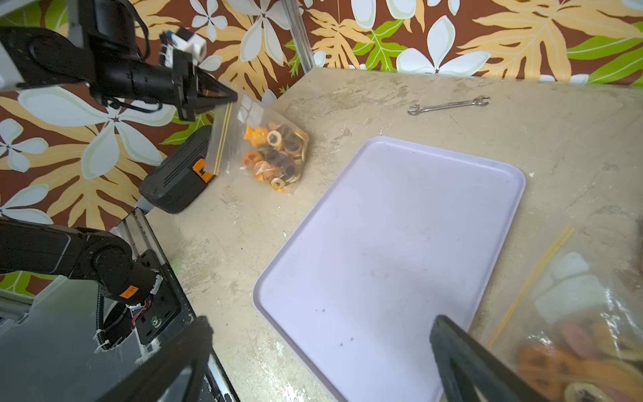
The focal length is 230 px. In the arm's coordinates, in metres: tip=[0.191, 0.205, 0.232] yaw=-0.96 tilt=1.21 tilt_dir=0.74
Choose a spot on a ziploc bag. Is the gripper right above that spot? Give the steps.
Ziploc bag: pixel (563, 334)
Where the gripper would land: (381, 384)
Gap right in the picture ~ 0.187 m
Gap up in the picture ~ 0.034 m
Picture right, in the arm's axes = (cos(yaw), sin(yaw)) = (cos(-0.96), sin(-0.96)) = (0.574, -0.819)
Picture up, in the arm's axes = (-sin(yaw), cos(yaw)) = (0.819, 0.574)
Move = gap right * picture right + gap up * picture up = 0.187 * (0.574, -0.819) + 0.034 * (0.819, 0.574) = (0.135, -0.134) m
Target = tip + move = (0.191, 0.205) + (0.135, -0.134) = (0.326, 0.071) m
Distance to move = sqrt(0.135**2 + (-0.134)**2) = 0.190 m
Lined up (within 0.02 m)? 0.190 >= 0.02, so no
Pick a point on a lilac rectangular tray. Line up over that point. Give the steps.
Lilac rectangular tray: pixel (387, 258)
Where the gripper would land: (381, 384)
Gap right in the picture ~ 0.032 m
Gap up in the picture ~ 0.134 m
Picture right, in the arm's axes = (cos(yaw), sin(yaw)) = (cos(-0.96), sin(-0.96)) = (0.574, -0.819)
Picture up, in the arm's axes = (-sin(yaw), cos(yaw)) = (0.819, 0.574)
Move = gap right * picture right + gap up * picture up = 0.032 * (0.574, -0.819) + 0.134 * (0.819, 0.574) = (0.128, 0.051) m
Target = tip + move = (0.191, 0.205) + (0.128, 0.051) = (0.319, 0.256) m
Distance to move = sqrt(0.128**2 + 0.051**2) = 0.138 m
Lined up before moving (within 0.02 m)? 0.138 >= 0.02, so no
